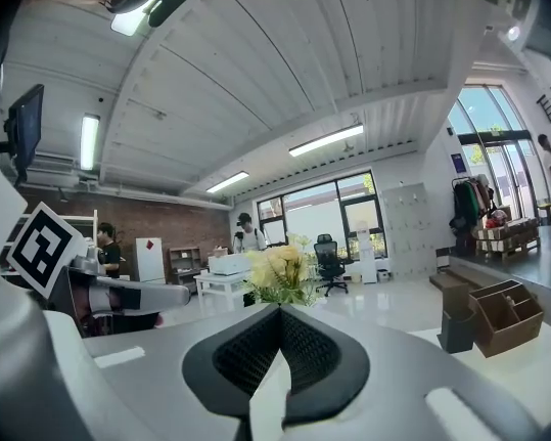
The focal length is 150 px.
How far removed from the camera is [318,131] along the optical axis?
2.430m

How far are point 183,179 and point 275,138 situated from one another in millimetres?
2467

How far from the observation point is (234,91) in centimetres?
151.1

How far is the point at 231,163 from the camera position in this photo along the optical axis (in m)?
2.732

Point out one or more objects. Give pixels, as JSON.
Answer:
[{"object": "flowers", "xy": [281, 272]}]

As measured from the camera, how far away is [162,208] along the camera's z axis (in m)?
3.433

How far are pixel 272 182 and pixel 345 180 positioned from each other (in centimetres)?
201.7

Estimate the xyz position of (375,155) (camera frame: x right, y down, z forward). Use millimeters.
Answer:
(2311, -1543, 3054)

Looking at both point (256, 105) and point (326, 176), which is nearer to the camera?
point (256, 105)

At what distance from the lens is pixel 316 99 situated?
68.71 inches

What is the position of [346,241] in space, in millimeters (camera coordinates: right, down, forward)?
(1763, 532, 3616)

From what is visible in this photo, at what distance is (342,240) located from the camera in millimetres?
3673

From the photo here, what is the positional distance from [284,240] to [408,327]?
12.174 feet

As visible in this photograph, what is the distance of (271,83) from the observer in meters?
1.469

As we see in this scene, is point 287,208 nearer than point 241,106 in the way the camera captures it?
No

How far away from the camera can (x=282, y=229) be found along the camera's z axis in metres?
4.644

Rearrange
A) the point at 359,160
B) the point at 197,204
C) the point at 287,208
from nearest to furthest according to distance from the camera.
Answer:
1. the point at 359,160
2. the point at 197,204
3. the point at 287,208

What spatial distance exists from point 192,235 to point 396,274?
196.36 inches
